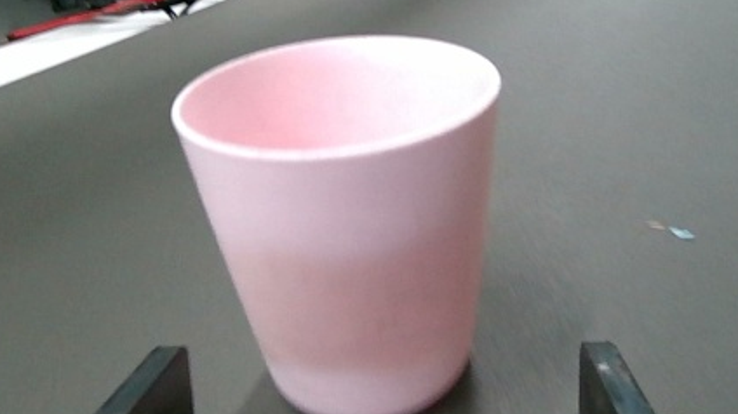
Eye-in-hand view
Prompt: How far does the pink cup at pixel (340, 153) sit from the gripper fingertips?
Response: Approximately 3 inches

